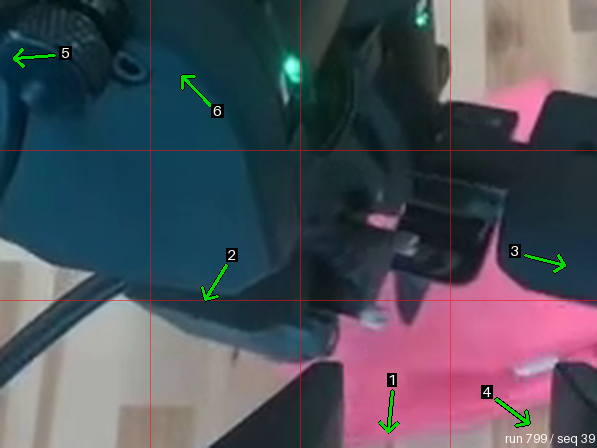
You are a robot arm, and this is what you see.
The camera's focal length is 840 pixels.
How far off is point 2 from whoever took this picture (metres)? Roughly 0.187 meters.
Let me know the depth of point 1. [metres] Roughly 0.374 meters.
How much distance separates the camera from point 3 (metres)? Roughly 0.213 meters.
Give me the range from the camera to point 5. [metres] Roughly 0.108 meters.
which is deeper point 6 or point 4 Point 4.
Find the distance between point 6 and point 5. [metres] Roughly 0.021 meters.
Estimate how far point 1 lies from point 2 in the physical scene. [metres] Roughly 0.212 meters.
